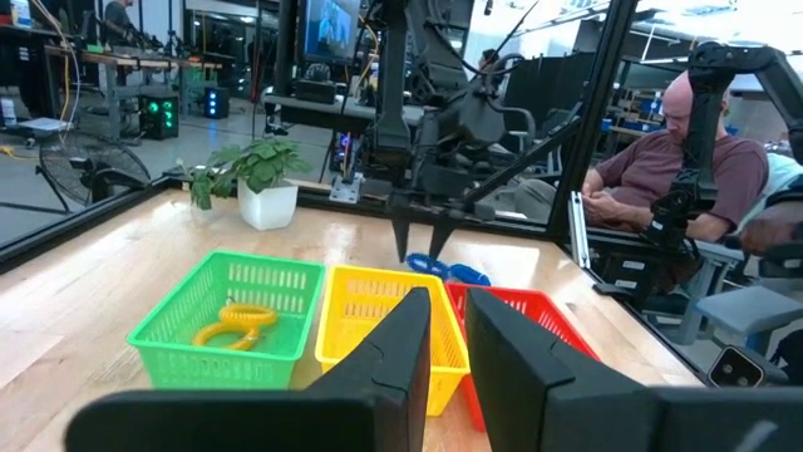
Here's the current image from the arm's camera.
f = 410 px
What forward advance puts the fingertips level with the orange-yellow spring keychain located at 232,323 in mm? Just the number.
213
Is the orange-yellow spring keychain located at 232,323 positioned to the left or right of the gripper in this frame?
left
up or down, gripper frame, gripper line to the orange-yellow spring keychain located at 232,323, how far
Measure in mm.
down: 145
